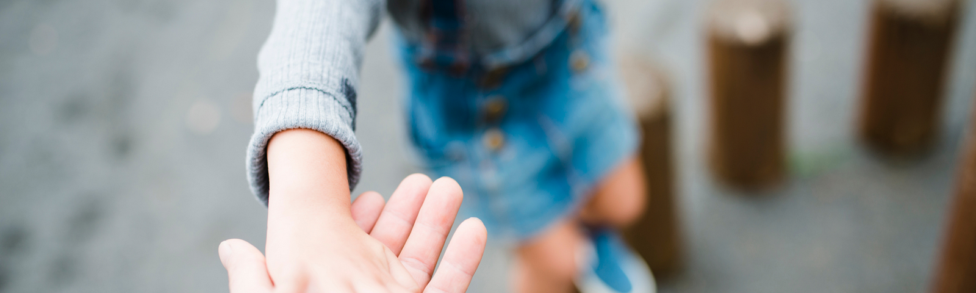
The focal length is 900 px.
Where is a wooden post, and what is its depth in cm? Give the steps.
Location: (656, 167)
Opposite edges: (644, 60), (663, 276)
Span in the image = sqrt((663 - 644)**2 + (276 - 60)**2) = 217 px
Physical span ~ 30.2 cm
Distance = focal length * physical span / span in the image = 900 * 30.2 / 217 = 125.3 cm
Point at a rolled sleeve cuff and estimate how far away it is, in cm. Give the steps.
Location: (301, 117)
Opposite edges: (248, 146), (354, 113)
Span in the image = sqrt((354 - 248)**2 + (146 - 113)**2) = 111 px
Physical span ~ 7.3 cm
Distance = focal length * physical span / span in the image = 900 * 7.3 / 111 = 59.2 cm
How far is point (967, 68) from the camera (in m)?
1.626
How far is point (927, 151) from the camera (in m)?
1.507
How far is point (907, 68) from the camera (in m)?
1.371
